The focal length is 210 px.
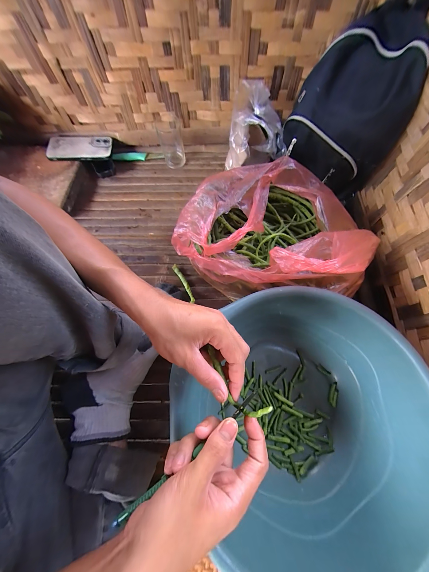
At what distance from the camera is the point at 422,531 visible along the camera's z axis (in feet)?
0.773

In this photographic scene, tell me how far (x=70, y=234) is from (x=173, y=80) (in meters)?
0.496

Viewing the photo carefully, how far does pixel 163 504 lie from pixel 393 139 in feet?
2.095

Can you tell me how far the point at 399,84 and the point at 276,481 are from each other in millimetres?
696

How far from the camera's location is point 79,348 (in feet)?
0.956

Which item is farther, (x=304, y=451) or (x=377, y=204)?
(x=377, y=204)

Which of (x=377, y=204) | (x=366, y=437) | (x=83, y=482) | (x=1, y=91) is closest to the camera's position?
(x=83, y=482)

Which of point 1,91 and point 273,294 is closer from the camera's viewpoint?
point 273,294

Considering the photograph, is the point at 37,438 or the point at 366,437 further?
the point at 366,437

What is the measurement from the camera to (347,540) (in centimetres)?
26.4

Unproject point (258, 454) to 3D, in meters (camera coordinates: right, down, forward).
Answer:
(0.041, 0.159, 0.193)

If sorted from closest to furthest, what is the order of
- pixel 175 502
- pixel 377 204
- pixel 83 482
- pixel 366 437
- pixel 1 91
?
pixel 175 502, pixel 83 482, pixel 366 437, pixel 377 204, pixel 1 91

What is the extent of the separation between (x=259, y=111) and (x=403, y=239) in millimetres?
394

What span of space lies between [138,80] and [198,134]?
0.577 feet

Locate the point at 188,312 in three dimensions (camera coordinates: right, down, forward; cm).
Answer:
(-2.6, 2.6, 20.5)

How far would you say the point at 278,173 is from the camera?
1.284 feet

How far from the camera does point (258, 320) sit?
39.4 cm

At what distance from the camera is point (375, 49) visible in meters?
0.385

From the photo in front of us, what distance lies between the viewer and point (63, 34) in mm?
415

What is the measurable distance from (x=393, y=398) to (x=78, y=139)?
2.980 feet

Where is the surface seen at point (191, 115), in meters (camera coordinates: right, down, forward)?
(-0.060, -0.452, 0.547)

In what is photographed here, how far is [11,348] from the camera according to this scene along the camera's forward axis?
0.488 ft

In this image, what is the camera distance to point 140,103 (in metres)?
0.519
